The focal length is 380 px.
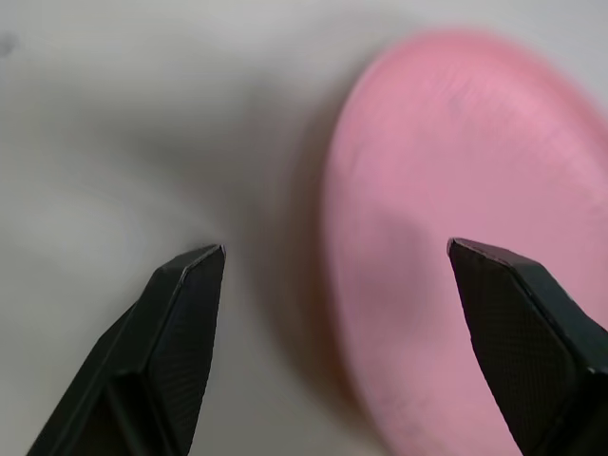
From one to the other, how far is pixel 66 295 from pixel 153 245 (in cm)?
2.3

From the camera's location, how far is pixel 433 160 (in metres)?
0.149

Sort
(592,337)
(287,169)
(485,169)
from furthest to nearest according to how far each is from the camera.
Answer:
(485,169)
(287,169)
(592,337)

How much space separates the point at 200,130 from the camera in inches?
4.50

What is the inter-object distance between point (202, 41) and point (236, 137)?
0.036m

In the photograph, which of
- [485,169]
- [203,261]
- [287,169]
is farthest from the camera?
[485,169]

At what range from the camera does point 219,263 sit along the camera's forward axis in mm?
94

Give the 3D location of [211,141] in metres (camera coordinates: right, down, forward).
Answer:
(-0.027, -0.027, 0.115)

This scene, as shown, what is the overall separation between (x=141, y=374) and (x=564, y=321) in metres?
0.069

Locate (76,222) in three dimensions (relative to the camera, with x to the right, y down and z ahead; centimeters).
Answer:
(-5.6, -0.1, 9.4)

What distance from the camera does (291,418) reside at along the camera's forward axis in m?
0.096

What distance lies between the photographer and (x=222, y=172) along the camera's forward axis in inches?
4.45

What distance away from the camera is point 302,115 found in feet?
0.425

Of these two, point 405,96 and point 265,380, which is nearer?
point 265,380

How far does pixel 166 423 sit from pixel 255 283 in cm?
4.7

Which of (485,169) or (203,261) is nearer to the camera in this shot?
(203,261)

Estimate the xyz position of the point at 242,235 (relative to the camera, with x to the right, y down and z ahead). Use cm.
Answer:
(-1.6, 0.2, 10.9)

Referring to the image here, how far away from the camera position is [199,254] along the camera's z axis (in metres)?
0.087

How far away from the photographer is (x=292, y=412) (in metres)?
0.097

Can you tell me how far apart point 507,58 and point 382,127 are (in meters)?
0.096

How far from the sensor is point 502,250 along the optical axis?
85 millimetres

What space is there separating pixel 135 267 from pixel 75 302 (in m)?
0.016

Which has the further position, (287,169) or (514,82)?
(514,82)
